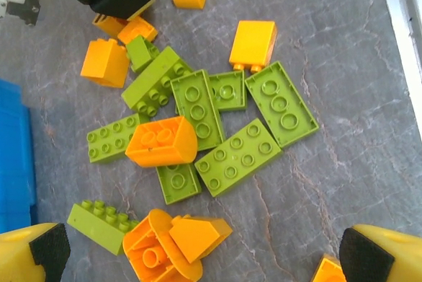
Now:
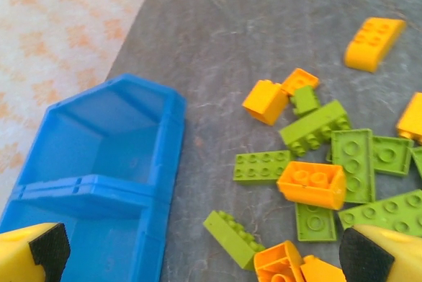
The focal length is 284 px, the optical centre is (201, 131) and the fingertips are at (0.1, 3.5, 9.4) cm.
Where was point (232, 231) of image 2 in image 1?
[99, 219]
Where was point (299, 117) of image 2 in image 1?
[139, 74]
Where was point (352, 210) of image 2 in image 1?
[205, 157]
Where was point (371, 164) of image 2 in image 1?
[213, 105]
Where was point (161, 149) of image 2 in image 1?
out of view
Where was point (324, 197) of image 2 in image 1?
[173, 154]
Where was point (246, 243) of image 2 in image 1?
[115, 227]
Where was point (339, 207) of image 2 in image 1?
[193, 158]
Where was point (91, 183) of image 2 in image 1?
out of view
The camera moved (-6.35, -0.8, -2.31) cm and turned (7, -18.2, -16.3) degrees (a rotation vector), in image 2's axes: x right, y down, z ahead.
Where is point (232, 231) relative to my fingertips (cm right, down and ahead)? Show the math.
In image 1: (99, 219)
Lens distortion: small
Without the rotation = (99, 219) rotated by (-7, 18.2, 16.3) degrees = (166, 231)
Parallax in x = 166 - 232 = -66 px
Pixels from centre = 166 - 201 = -35 px
Depth = (focal length * move right - pixels from centre * move ahead) / parallax = (284 * (-6.35) - (-35) * (-2.31)) / (-66) = (-1803.4 - 80.85) / (-66) = -1884.25 / (-66) = 28.5 cm
Right of the camera = (x - centre x) * depth / focal length = (232 - 201) * 28.5 / 284 = 3.1 cm
Down from the camera = (y - centre y) * depth / focal length = (231 - 131) * 28.5 / 284 = 10.0 cm
Offset = (right, down, depth) - fingertips = (3.1, 10.0, 28.5) - (0.1, 3.5, 9.4) = (3.0, 6.5, 19.1) cm
If I closed now, would that point be between the fingertips? no
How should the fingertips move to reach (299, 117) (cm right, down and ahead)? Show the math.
In image 1: (139, 74)
Lens distortion: small
Without the rotation = (139, 74) rotated by (-7, 18.2, 16.3) degrees = (243, 108)
Parallax in x = 243 - 299 = -56 px
Pixels from centre = 243 - 201 = 42 px
Depth = (focal length * move right - pixels from centre * move ahead) / parallax = (284 * (-6.35) - 42 * (-2.31)) / (-56) = (-1803.4 - (-97.02)) / (-56) = -1706.38 / (-56) = 30.5 cm
Right of the camera = (x - centre x) * depth / focal length = (299 - 201) * 30.5 / 284 = 10.5 cm
Down from the camera = (y - centre y) * depth / focal length = (117 - 131) * 30.5 / 284 = -1.5 cm
Offset = (right, down, depth) - fingertips = (10.5, -1.5, 30.5) - (0.1, 3.5, 9.4) = (10.4, -5.0, 21.1) cm
If I closed now, would that point be between the fingertips? no
